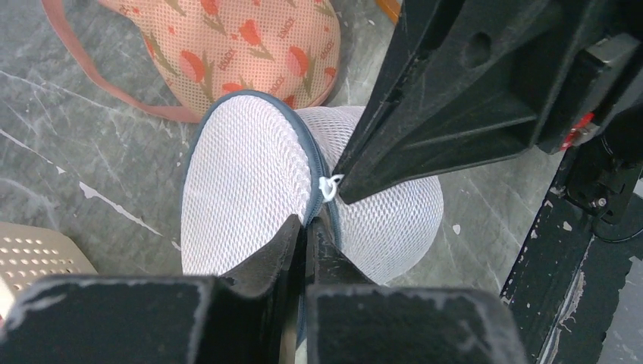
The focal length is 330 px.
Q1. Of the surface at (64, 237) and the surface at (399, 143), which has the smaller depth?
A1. the surface at (399, 143)

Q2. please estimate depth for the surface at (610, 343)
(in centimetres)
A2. 34.1 cm

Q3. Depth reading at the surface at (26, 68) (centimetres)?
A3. 35.0 cm

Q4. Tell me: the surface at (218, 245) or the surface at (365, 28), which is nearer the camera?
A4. the surface at (218, 245)

